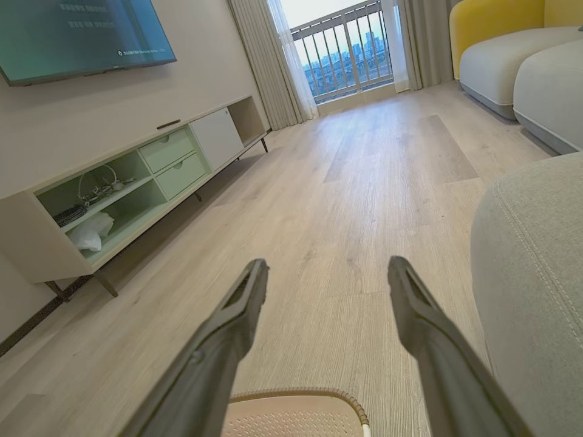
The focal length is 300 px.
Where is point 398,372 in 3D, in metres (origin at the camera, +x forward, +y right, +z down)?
(0.576, 0.212, 0.305)

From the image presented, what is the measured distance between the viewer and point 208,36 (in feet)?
9.352

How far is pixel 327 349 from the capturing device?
0.690 m

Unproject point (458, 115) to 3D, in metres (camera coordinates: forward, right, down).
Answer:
(1.900, 1.111, -0.689)

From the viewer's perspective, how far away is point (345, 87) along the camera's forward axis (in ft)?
12.010

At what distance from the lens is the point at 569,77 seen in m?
0.835

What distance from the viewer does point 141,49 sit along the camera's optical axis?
75.88 inches

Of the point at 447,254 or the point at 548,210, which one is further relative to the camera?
the point at 447,254

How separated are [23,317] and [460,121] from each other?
2415 mm

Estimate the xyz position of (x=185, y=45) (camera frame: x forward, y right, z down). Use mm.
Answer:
(2509, -848, -1399)

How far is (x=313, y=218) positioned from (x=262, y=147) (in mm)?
1936

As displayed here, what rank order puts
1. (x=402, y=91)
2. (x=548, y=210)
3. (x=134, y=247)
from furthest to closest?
(x=402, y=91) → (x=134, y=247) → (x=548, y=210)

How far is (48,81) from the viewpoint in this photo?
1.438 meters

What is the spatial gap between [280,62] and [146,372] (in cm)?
340.1

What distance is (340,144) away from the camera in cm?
223.4

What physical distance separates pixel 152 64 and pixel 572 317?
7.727ft

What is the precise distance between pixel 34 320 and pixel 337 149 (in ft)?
6.117

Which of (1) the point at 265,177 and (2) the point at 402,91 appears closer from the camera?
(1) the point at 265,177

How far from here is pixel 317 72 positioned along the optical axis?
365.4 centimetres

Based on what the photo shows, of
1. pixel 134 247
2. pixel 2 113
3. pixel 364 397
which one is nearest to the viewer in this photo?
pixel 364 397

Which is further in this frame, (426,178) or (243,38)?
(243,38)

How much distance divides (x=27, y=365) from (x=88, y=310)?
0.252 m

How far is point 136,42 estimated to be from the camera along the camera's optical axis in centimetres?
190.1
